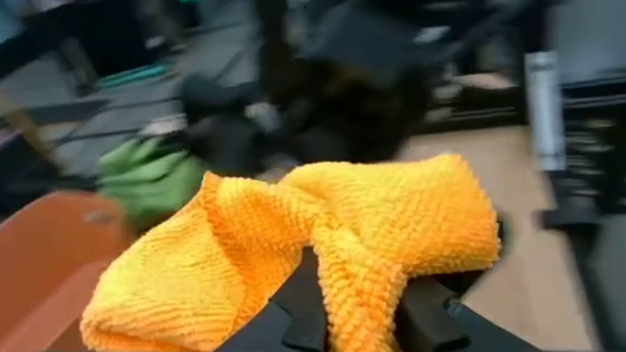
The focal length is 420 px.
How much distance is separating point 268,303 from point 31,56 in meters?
5.576

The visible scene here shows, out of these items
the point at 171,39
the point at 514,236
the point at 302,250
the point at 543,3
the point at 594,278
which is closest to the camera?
the point at 302,250

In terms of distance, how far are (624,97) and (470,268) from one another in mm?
665

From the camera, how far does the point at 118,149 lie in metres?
0.682

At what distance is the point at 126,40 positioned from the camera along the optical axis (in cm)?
432.4

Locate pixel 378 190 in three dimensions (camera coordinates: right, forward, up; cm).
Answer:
(1.5, 9.6, -0.3)

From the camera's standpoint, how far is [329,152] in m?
0.228

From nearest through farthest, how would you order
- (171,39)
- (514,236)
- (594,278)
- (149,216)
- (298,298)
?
(298,298) < (594,278) < (514,236) < (149,216) < (171,39)

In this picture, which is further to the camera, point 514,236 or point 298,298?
point 514,236

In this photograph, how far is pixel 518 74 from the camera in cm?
60.0

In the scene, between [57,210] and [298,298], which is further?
[57,210]

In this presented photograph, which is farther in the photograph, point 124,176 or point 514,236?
point 124,176

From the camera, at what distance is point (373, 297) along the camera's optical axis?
8.0 cm

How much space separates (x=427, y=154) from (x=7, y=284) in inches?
23.62

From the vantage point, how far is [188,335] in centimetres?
9.8

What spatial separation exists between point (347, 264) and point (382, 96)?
8.7 centimetres

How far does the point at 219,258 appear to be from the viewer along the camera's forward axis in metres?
0.107

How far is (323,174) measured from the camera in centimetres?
10.5

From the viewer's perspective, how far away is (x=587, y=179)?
0.651 metres

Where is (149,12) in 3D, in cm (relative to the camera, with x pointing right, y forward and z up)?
(-167.5, 435.6, 167.0)

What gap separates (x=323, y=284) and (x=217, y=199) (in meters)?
0.042

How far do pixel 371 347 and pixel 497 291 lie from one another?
394mm

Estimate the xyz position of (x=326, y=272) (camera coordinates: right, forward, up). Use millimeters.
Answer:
(3, 86, -20)
